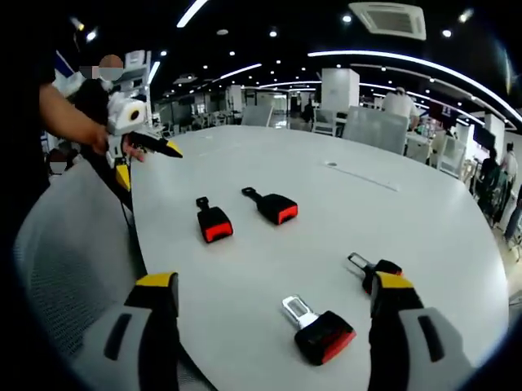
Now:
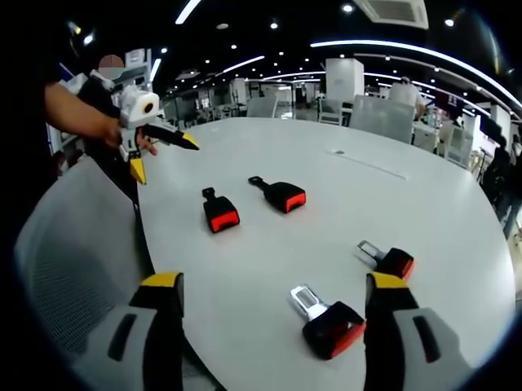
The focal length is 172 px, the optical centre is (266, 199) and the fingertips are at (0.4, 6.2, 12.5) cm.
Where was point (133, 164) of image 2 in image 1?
[119, 171]
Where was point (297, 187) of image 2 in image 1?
[289, 200]
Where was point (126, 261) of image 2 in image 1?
[119, 268]
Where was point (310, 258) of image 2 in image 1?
[301, 269]
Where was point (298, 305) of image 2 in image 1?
[289, 314]
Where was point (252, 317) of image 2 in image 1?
[245, 325]
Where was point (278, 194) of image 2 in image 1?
[271, 206]
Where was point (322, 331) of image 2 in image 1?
[313, 339]
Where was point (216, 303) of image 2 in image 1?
[210, 311]
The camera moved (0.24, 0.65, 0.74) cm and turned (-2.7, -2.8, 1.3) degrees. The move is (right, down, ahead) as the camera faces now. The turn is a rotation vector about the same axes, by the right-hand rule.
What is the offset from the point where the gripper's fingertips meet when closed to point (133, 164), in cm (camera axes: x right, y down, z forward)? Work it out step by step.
Same point in image 1: (119, 171)
Lens distortion: too large to triangulate
Depth ~ 21.4 cm
Right of the camera ~ -21.7 cm
Down from the camera ~ -5.6 cm
From the fingertips = (right, down, depth) - fingertips = (-21.7, -5.6, 21.4) - (0.4, 6.2, 12.5) = (-22.1, -11.8, 8.9) cm
Between the fingers? no
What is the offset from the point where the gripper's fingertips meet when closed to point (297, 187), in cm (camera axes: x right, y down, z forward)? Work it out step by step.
Same point in image 1: (289, 200)
Lens distortion: small
Without the rotation = (289, 200) rotated by (2.7, 2.8, -1.3) degrees = (298, 191)
Shift in y = 191 - 187 = 4 px, too small to triangulate
Depth ~ 30.3 cm
Right of the camera = (x - centre x) * depth / focal length = (297 - 266) * 30.3 / 172 = 5.5 cm
Down from the camera = (y - centre y) * depth / focal length = (187 - 199) * 30.3 / 172 = -2.1 cm
From the fingertips = (right, down, depth) - fingertips = (5.5, -2.1, 30.3) - (0.4, 6.2, 12.5) = (5.1, -8.3, 17.8) cm
Between the fingers? no
